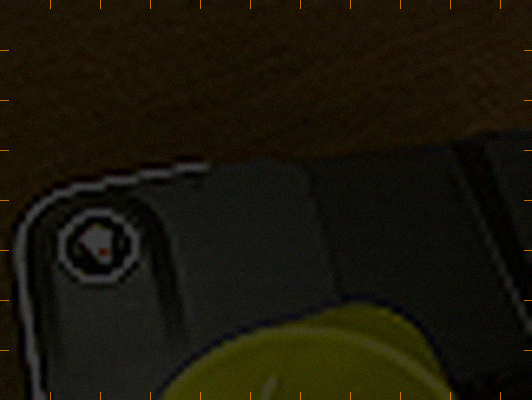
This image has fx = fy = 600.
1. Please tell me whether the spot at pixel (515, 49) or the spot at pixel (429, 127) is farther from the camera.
the spot at pixel (515, 49)
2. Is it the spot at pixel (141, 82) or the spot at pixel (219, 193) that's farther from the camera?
the spot at pixel (141, 82)
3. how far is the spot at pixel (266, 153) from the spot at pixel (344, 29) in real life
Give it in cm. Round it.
23 centimetres
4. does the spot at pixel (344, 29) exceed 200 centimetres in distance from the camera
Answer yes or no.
no
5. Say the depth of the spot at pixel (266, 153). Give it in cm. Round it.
77 centimetres
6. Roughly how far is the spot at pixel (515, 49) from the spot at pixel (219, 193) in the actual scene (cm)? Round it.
60 centimetres
